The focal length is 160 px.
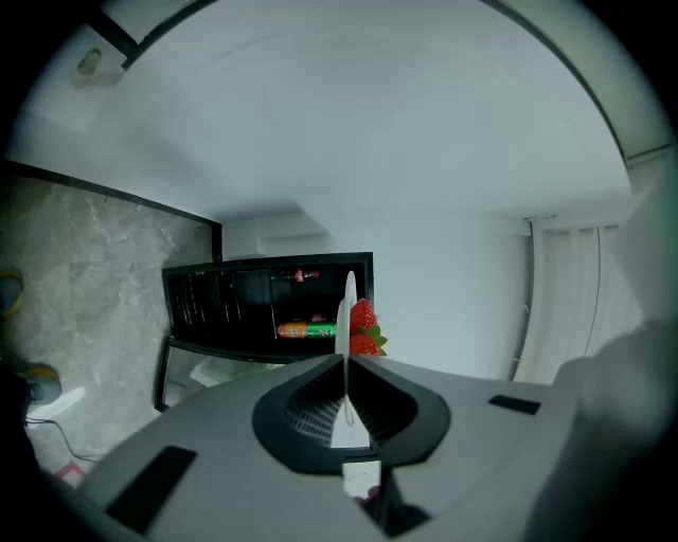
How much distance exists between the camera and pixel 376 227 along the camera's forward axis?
0.961 meters

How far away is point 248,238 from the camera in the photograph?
1006 millimetres

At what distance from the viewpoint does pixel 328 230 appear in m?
0.977

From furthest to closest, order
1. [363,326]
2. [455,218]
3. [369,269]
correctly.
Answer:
[455,218]
[369,269]
[363,326]

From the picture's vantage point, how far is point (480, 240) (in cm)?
93.7

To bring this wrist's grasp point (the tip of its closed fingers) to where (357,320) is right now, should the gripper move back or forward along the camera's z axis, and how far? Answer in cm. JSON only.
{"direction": "forward", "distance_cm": 4.0}

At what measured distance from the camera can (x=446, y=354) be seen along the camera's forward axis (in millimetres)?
962

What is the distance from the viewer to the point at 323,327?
0.579 m

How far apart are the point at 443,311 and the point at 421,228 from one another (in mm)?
582

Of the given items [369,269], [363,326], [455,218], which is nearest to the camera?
[363,326]

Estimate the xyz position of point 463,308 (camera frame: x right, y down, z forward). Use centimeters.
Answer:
(86.5, 25.9, 95.6)

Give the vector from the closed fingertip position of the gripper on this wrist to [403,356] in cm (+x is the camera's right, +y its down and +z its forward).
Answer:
(41.4, 52.1, 86.7)

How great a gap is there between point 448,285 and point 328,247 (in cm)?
83.7

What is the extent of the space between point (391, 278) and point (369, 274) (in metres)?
0.456

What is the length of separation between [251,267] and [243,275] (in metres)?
0.257

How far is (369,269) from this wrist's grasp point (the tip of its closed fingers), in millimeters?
470

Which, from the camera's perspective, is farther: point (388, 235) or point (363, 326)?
point (388, 235)

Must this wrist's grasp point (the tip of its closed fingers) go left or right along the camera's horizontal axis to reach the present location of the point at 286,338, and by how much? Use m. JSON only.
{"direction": "left", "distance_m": 0.228}

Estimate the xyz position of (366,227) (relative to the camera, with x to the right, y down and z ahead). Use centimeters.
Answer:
(15.5, -28.1, 96.4)

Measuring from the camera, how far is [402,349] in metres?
0.976

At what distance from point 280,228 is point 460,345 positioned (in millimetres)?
1525

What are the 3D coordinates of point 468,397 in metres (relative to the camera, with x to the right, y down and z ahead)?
(0.047, 0.046, 0.040)

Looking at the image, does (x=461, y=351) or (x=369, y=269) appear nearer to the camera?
(x=369, y=269)

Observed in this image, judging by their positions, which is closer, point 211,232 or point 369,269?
point 369,269

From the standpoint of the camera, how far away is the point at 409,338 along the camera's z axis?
97.3cm

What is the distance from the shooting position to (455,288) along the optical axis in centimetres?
95.7

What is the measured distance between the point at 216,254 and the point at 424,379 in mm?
1381
